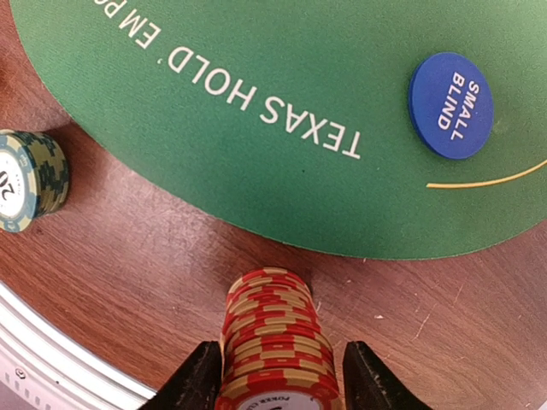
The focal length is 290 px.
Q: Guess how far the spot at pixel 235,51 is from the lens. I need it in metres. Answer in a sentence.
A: From the viewpoint of this photo, the spot at pixel 235,51 is 0.100 metres away.
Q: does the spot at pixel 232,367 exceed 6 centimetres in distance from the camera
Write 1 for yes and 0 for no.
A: 1
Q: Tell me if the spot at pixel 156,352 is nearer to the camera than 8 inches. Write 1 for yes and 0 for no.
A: 1
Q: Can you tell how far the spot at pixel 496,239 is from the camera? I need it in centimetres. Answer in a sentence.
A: The spot at pixel 496,239 lies at roughly 12.9 centimetres from the camera.
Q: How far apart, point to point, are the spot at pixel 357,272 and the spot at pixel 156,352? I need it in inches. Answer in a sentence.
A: Measured in 3D, the distance from the spot at pixel 357,272 to the spot at pixel 156,352 is 4.5 inches.
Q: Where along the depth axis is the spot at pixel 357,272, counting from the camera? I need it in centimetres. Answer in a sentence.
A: The range from the camera to the spot at pixel 357,272 is 12.9 centimetres.
